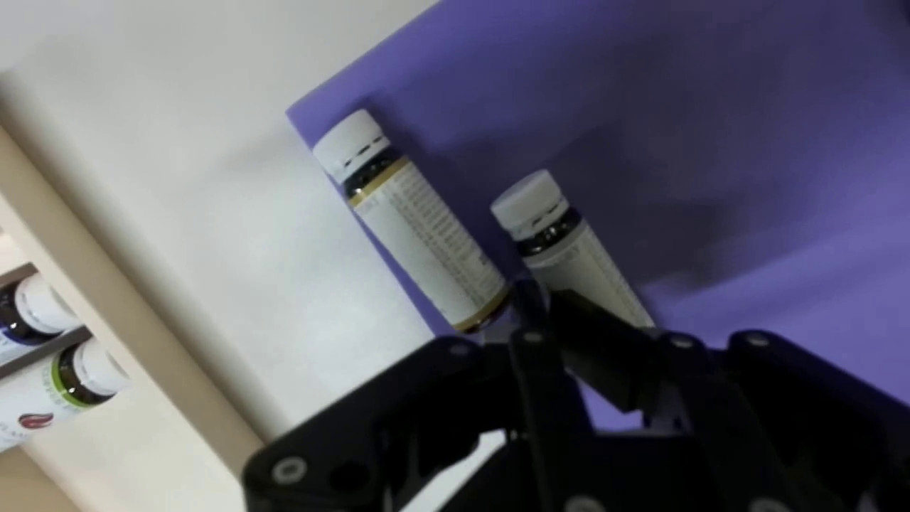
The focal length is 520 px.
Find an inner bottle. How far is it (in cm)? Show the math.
Pixel: (583, 264)
Endpoints: (541, 283), (600, 243)
Apparent size = √((600 - 541)² + (283 - 243)²) = 71 px
Real size ≈ 2.2 cm
Distance from the camera = focal length × real size / apparent size = 520 × 2.2 / 71 = 16.1 cm
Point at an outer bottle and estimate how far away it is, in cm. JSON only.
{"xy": [426, 235], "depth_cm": 16.4}
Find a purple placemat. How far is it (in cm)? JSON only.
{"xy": [746, 143], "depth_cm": 17.3}
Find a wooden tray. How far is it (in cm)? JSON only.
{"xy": [107, 295], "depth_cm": 17.8}
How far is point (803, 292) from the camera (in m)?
0.19
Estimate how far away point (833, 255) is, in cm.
18.2
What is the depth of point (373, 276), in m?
0.19
